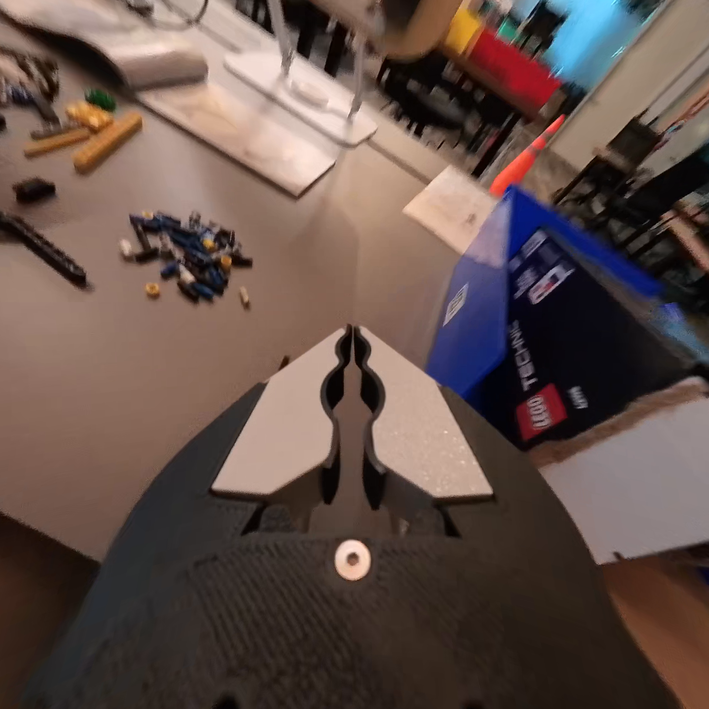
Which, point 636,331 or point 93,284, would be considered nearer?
point 636,331

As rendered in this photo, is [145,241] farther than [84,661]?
Yes

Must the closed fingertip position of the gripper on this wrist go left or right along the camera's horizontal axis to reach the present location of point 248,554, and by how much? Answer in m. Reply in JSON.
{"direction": "left", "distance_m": 0.018}

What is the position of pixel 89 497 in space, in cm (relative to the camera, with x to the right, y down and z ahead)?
(-11.8, 6.4, 13.3)

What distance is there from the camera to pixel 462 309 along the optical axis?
24.7cm

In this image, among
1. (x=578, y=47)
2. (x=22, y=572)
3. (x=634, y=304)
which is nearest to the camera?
(x=22, y=572)

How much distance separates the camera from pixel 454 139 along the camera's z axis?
3.434 metres

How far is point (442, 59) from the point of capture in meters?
1.289

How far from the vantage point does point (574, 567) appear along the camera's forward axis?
0.173 ft

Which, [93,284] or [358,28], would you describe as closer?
[93,284]

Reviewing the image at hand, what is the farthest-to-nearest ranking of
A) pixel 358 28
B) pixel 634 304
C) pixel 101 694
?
1. pixel 358 28
2. pixel 634 304
3. pixel 101 694

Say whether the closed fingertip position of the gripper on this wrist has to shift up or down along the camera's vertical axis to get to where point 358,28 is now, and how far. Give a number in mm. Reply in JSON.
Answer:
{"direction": "up", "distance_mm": 368}

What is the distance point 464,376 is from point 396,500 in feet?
0.357

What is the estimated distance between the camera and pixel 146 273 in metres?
0.203

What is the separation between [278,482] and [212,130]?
396mm

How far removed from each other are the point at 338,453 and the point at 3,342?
192mm

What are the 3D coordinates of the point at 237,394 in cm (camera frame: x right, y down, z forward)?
(-7.2, 2.5, 18.4)

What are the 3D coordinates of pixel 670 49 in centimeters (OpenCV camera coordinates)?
(457.8, -441.2, 430.5)

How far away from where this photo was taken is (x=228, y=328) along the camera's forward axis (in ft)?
0.676

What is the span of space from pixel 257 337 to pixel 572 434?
19.8 centimetres

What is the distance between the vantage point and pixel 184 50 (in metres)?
0.341

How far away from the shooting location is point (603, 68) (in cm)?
474.5

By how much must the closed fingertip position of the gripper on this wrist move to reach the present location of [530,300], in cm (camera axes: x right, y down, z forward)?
(15.5, -3.3, 10.9)

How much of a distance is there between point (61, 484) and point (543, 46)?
233.3cm

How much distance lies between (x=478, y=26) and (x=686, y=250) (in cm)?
156.8

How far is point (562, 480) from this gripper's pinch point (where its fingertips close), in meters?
0.134

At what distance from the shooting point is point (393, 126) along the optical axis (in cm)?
59.7
